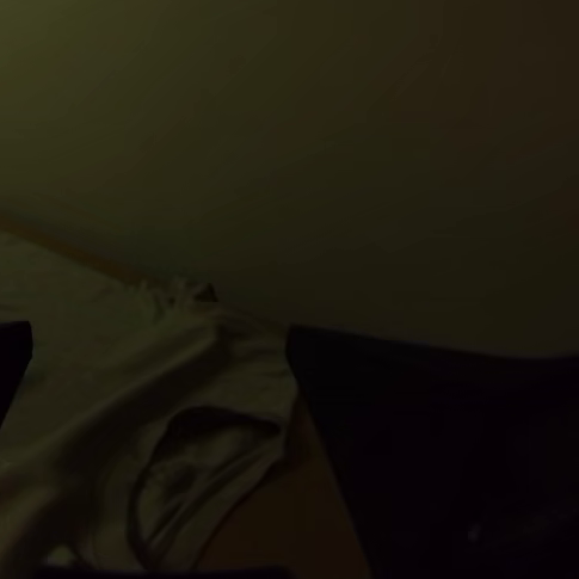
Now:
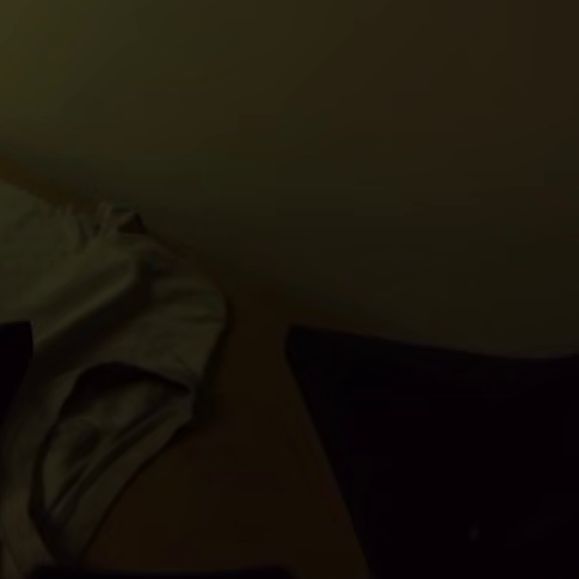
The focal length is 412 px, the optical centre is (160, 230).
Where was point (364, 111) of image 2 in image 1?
[408, 163]
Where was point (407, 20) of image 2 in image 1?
[432, 70]
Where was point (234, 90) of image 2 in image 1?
[288, 161]
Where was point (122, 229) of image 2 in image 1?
[197, 298]
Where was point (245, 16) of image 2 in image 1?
[290, 91]
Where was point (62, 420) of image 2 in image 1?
[156, 461]
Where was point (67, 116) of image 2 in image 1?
[132, 202]
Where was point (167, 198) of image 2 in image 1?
[235, 273]
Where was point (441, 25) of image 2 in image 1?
[462, 68]
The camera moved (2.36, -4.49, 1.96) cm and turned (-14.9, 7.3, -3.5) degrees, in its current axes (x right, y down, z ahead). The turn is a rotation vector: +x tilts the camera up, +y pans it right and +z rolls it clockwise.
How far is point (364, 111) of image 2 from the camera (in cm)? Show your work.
Match in image 1: (408, 163)
Lens distortion: too large to triangulate
Depth ≈ 44.5 cm
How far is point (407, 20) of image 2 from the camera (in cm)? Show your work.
Match in image 1: (432, 70)
Lens distortion: too large to triangulate
Depth ≈ 38.3 cm
